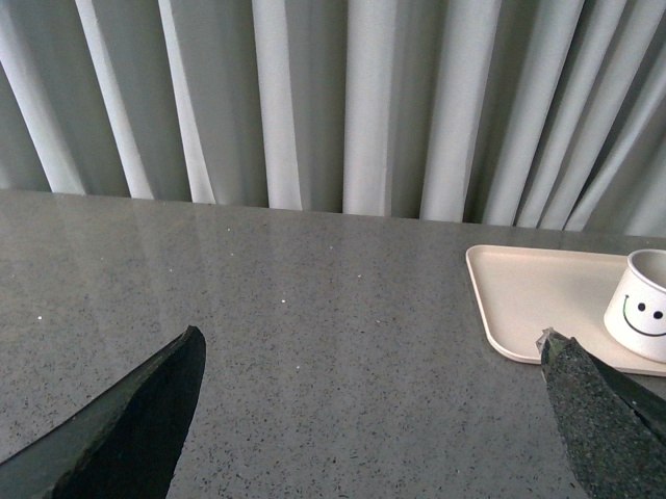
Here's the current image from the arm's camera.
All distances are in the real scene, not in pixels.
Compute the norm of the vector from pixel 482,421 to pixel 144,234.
It comes to 52.9 cm.
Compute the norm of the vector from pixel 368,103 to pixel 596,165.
It comes to 36.1 cm.
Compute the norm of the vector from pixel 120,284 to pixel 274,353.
It comes to 23.9 cm.
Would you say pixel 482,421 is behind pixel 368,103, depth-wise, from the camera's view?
No
